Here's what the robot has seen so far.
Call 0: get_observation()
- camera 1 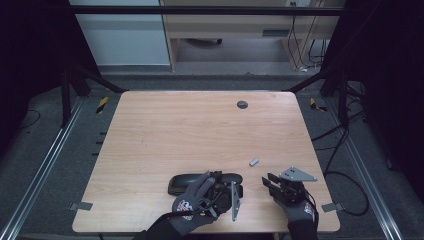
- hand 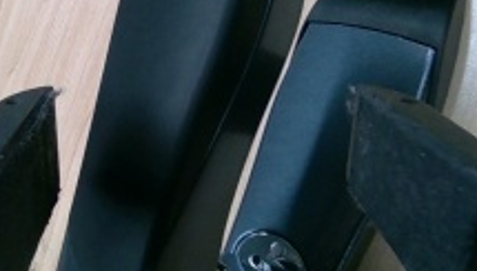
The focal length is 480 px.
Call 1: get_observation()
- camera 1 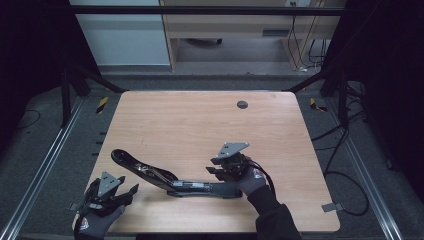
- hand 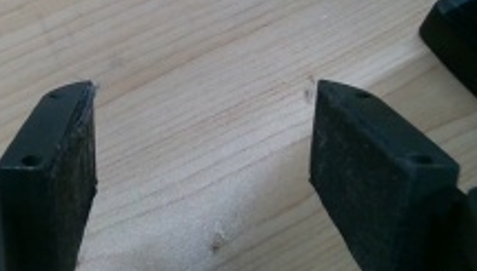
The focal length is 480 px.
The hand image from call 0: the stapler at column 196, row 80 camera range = 8.8 cm
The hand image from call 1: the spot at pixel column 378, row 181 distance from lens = 8.4 cm
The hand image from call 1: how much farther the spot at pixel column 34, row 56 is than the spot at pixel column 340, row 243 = 2.6 cm
